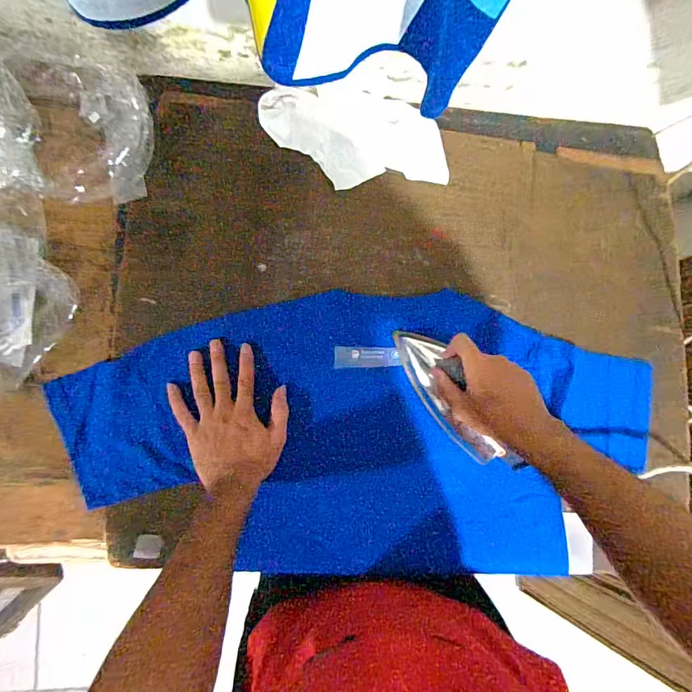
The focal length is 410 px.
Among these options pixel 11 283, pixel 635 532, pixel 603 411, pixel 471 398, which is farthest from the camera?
pixel 603 411

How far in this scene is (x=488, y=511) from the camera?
0.53 metres

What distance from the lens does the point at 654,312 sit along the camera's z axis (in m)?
0.60

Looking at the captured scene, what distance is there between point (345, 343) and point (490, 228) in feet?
0.89

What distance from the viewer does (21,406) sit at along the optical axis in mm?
493

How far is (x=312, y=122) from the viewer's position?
0.55 meters

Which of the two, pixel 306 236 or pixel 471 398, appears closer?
pixel 471 398

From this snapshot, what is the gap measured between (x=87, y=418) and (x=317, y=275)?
33.4 cm

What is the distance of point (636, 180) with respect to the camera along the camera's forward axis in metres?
0.62

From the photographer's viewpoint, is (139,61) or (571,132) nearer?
(139,61)

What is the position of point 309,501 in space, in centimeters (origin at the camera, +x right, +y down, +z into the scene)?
(-4.5, 19.5, 51.1)

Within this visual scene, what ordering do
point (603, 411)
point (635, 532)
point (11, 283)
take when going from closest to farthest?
point (635, 532) → point (11, 283) → point (603, 411)

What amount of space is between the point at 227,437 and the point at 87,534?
0.691 feet

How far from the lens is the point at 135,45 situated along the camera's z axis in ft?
1.64

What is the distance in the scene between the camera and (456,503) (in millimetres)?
542

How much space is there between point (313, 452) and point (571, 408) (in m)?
0.36

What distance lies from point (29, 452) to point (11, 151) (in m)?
0.34

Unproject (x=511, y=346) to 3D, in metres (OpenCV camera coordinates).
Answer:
(0.228, 0.001, 0.562)

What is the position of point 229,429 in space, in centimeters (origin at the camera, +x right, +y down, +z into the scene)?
(-13.8, 10.0, 48.7)

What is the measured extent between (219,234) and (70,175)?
180 millimetres

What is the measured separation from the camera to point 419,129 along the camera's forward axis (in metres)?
0.58

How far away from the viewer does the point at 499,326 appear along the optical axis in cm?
57.1

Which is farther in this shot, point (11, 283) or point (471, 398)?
point (11, 283)
